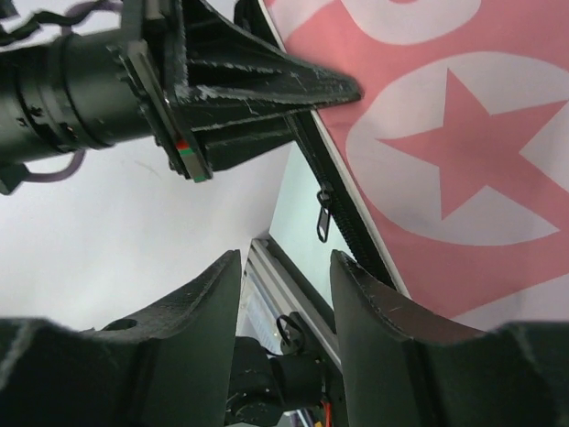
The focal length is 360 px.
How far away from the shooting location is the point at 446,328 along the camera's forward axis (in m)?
0.072

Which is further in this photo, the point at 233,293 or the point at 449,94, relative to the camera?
the point at 449,94

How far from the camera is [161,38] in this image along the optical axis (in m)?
0.170

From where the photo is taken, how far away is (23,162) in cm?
18.5

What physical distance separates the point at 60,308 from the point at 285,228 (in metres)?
0.397

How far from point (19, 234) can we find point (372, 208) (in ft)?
1.838

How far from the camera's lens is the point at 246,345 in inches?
16.45

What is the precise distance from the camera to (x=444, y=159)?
0.153 meters

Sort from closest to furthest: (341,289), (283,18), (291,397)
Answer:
(341,289)
(283,18)
(291,397)

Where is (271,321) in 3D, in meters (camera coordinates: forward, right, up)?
(0.608, -0.023, -0.183)

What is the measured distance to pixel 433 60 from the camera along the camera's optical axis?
6.26 inches

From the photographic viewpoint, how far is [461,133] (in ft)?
0.500

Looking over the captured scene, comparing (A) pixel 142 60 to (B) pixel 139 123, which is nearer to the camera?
(A) pixel 142 60

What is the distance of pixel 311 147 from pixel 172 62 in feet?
0.240

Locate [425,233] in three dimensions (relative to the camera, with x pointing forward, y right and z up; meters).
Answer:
(0.151, 0.059, -0.008)

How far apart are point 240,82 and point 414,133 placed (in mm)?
86

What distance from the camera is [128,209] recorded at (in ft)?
1.858

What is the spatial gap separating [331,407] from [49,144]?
1.343 ft

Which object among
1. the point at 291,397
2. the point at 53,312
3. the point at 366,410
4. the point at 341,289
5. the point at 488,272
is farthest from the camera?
the point at 53,312

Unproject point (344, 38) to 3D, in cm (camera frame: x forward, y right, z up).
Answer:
(17.8, 2.9, 8.7)

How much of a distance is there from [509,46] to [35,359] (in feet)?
0.604

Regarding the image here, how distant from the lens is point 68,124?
17.5 centimetres

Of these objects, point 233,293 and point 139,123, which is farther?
point 139,123
